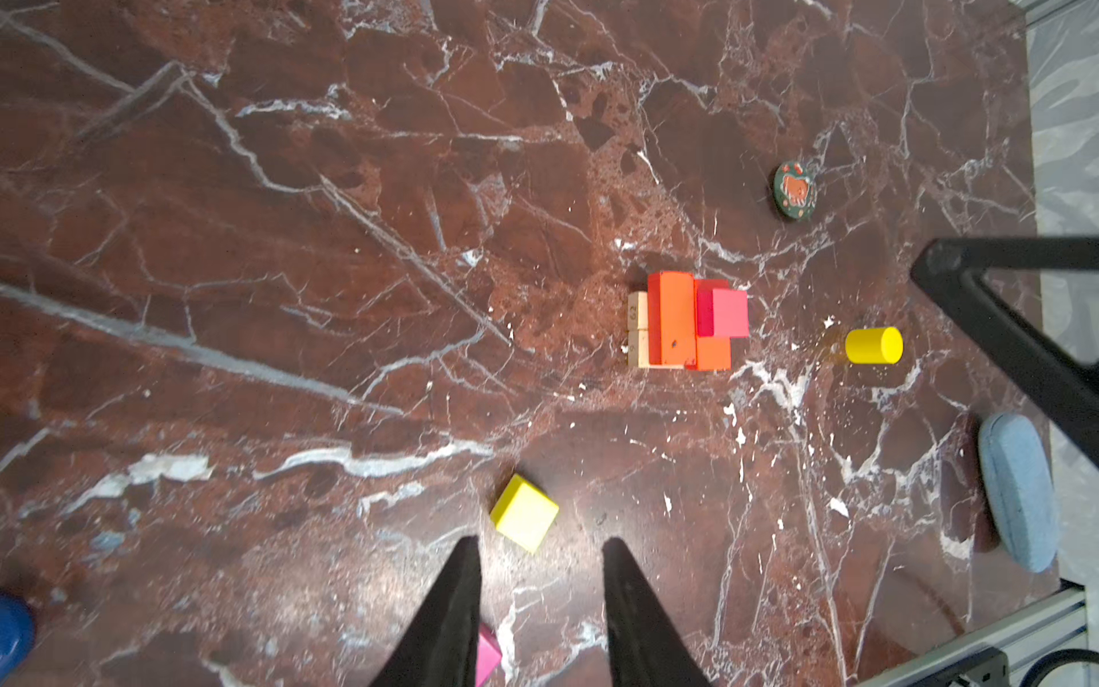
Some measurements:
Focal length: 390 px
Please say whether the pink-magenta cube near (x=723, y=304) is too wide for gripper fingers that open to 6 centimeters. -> Nope
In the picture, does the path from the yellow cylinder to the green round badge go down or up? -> up
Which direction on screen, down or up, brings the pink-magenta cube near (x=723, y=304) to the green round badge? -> up
